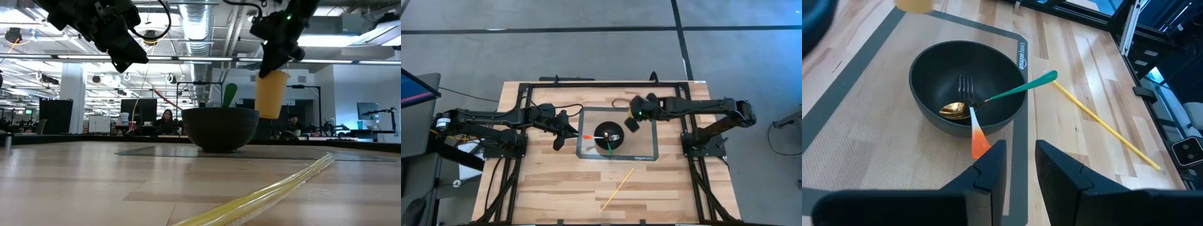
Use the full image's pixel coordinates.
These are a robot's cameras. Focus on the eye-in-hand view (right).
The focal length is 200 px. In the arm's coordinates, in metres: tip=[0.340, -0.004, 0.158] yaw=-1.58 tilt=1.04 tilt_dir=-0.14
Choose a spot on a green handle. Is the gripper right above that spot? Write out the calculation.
Green handle: pixel (1020, 88)
Going straight down, the gripper lands at: (982, 220)
Gap right in the picture ≈ 0.032 m
Gap up in the picture ≈ 0.148 m
Picture right, in the arm's axes = (cos(yaw), sin(yaw)) = (cos(-1.58), sin(-1.58)) = (-0.009, -1.000)
Picture up, in the arm's axes = (-sin(yaw), cos(yaw)) = (1.000, -0.009)
Move = gap right × picture right + gap up × picture up = 0.032 × (-0.009, -1.000) + 0.148 × (1.000, -0.009) = (0.148, -0.033) m
New position = tip + move = (0.340, -0.004) + (0.148, -0.033) = (0.488, -0.037) m
Length of the move = √(0.148² + (-0.033)²) = 0.152 m
Lined up (within 0.02 m)? 0.152 ≥ 0.02, so no
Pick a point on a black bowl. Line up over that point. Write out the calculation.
Black bowl: pixel (925, 61)
Going straight down, the gripper lands at: (982, 220)
Gap right in the picture ≈ -0.101 m
Gap up in the picture ≈ 0.176 m
Picture right, in the arm's axes = (cos(yaw), sin(yaw)) = (cos(-1.58), sin(-1.58)) = (-0.009, -1.000)
Picture up, in the arm's axes = (-sin(yaw), cos(yaw)) = (1.000, -0.009)
Move = gap right × picture right + gap up × picture up = -0.101 × (-0.009, -1.000) + 0.176 × (1.000, -0.009) = (0.177, 0.099) m
New position = tip + move = (0.340, -0.004) + (0.177, 0.099) = (0.517, 0.095) m
Length of the move = √(0.177² + 0.099²) = 0.203 m
Lined up to begin with (within 0.02 m)? 0.203 ≥ 0.02, so no
